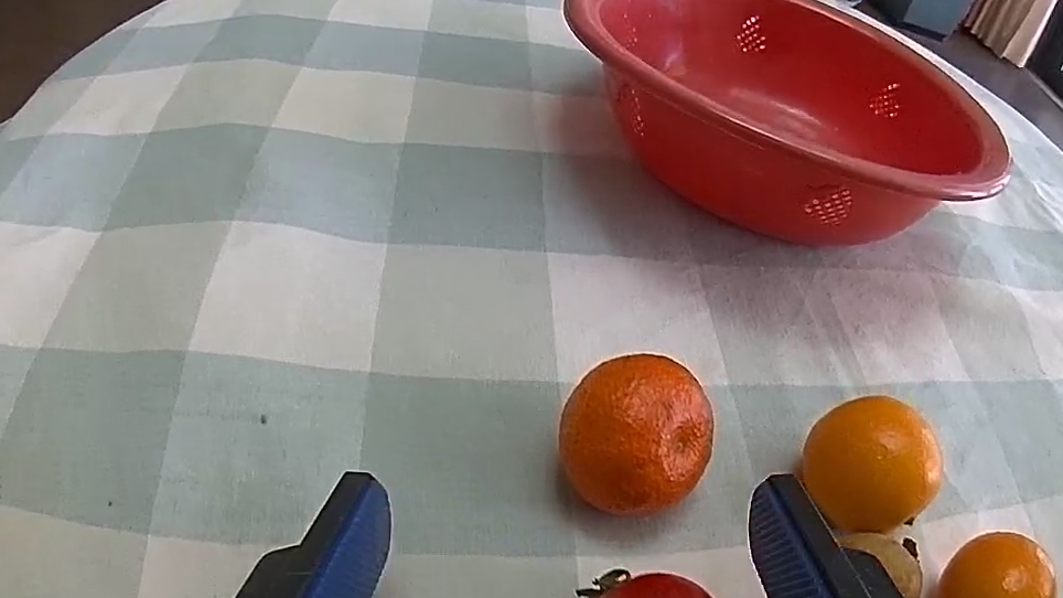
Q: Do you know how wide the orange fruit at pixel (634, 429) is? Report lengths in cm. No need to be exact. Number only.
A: 4
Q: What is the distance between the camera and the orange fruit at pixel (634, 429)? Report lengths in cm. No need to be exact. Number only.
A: 15
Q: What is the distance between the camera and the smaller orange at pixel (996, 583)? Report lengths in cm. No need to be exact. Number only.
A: 14
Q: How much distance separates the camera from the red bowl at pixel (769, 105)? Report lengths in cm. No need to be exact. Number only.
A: 33
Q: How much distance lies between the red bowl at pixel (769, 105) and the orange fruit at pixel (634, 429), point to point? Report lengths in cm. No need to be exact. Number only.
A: 24
